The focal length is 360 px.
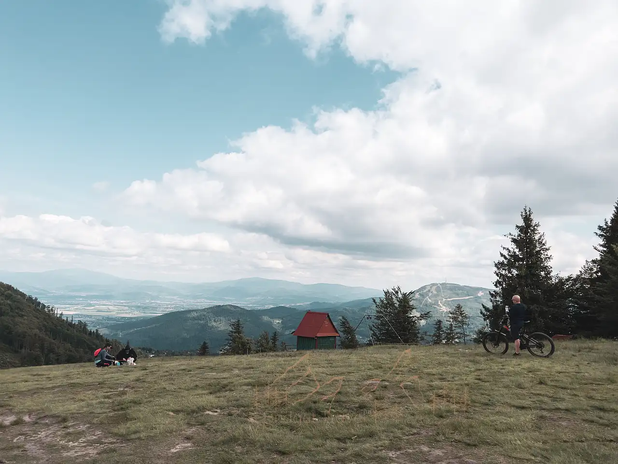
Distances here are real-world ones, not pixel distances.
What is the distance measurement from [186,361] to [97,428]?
1480cm

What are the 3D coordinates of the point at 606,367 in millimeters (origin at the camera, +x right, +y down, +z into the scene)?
(10965, 4989, 13430)

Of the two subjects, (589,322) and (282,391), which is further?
(589,322)

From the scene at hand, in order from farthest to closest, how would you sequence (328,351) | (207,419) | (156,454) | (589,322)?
1. (589,322)
2. (328,351)
3. (207,419)
4. (156,454)

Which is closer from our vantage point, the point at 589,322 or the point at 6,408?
the point at 6,408

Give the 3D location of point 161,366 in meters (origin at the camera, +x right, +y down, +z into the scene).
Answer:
(-8.48, 7.73, 21.03)

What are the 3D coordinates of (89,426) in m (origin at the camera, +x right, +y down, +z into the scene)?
(-5.63, 4.98, 9.35)

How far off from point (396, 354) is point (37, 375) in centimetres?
2043

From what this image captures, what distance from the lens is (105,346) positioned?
76.9ft

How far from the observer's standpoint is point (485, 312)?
1854 inches

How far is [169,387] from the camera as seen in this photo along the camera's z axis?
524 inches

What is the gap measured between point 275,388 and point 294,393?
0.93 meters

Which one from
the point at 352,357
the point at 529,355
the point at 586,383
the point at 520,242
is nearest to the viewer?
the point at 586,383

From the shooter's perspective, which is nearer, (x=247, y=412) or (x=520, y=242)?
(x=247, y=412)

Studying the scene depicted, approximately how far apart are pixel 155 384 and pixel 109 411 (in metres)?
3.63

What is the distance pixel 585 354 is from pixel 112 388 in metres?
20.3

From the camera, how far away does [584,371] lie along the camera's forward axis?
42.0ft

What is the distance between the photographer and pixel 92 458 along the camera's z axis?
7.22 m

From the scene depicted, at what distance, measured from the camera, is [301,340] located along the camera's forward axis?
5266cm

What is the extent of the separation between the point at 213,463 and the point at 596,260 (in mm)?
41948

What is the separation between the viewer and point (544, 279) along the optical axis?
39.5 meters

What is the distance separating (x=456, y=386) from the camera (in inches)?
443

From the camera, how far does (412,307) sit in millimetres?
65062
